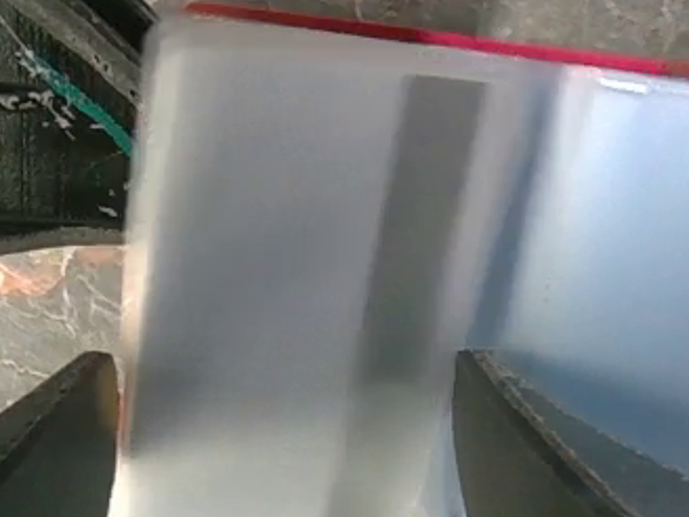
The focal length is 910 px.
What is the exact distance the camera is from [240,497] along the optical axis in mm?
149

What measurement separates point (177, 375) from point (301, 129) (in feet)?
0.139

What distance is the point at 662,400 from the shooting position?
0.141 m

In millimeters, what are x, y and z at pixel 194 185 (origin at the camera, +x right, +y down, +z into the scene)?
(-22, -11, 133)

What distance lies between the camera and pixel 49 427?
0.342 ft

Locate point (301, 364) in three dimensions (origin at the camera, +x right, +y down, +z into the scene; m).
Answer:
(-0.007, 0.017, 0.147)

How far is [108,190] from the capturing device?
0.430ft

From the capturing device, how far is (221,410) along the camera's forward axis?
144 millimetres

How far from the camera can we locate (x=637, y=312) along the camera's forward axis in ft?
0.472

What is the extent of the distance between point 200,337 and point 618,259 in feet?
0.219

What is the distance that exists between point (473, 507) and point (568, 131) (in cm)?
6.2

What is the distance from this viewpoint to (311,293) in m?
0.145

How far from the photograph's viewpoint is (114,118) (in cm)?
12.5

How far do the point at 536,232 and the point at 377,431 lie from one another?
0.141 ft

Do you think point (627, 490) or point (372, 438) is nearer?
point (627, 490)

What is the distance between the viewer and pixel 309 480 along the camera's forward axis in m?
0.152

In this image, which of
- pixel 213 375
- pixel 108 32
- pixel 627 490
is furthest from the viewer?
pixel 213 375

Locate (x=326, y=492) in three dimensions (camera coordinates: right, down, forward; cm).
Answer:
(-0.3, 4.0, 15.4)

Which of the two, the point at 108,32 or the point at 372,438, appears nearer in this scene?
the point at 108,32

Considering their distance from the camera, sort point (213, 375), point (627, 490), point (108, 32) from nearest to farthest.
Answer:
1. point (627, 490)
2. point (108, 32)
3. point (213, 375)

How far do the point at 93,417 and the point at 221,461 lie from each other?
0.030 metres

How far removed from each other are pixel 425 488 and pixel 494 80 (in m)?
0.071

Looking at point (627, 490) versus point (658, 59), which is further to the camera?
point (658, 59)
